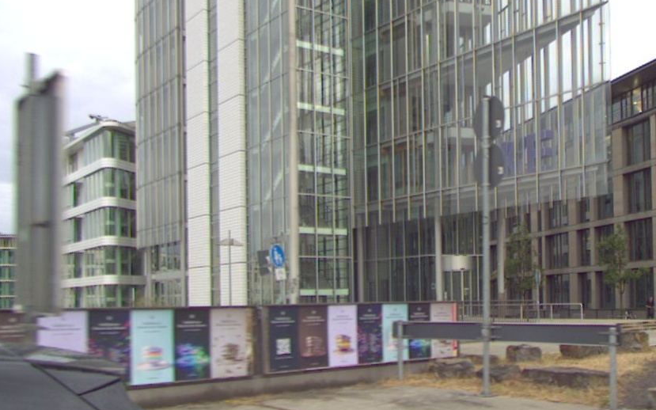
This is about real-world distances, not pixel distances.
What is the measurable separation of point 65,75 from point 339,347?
6.48 m

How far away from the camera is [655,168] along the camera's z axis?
56.7 m

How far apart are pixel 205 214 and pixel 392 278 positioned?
15.6 m

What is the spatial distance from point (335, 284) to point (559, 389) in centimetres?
3877

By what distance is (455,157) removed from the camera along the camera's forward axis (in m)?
49.0

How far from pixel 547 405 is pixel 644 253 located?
181ft

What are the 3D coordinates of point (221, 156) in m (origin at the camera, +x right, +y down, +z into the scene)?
(-7.31, -3.17, 56.53)

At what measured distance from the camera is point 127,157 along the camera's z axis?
3226 inches

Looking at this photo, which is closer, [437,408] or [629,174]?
[437,408]

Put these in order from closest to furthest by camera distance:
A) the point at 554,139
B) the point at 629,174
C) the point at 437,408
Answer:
the point at 437,408 < the point at 554,139 < the point at 629,174

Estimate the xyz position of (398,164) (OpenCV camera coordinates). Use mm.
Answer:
(4552, -2446, 50262)

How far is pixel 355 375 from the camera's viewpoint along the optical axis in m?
11.3

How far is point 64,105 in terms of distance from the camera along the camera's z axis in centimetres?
552

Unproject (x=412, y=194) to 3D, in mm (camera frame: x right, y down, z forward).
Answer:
(5283, -610, 48507)

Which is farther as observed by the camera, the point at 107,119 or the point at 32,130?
the point at 107,119

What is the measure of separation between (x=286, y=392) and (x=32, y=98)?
5.79 m

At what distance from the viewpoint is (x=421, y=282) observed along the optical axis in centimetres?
4837

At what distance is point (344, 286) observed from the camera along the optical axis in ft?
161

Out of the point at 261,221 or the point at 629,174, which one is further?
the point at 629,174

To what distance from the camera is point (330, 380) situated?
36.0 feet

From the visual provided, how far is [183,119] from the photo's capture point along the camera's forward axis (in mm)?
63720

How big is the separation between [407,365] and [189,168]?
51.0 m

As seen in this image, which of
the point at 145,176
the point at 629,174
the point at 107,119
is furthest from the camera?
the point at 107,119
